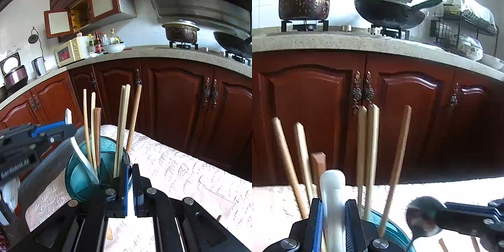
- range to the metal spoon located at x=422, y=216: 158 millimeters
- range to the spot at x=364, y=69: 677 millimeters
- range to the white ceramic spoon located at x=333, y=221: 107 millimeters
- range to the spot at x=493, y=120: 1049 millimeters
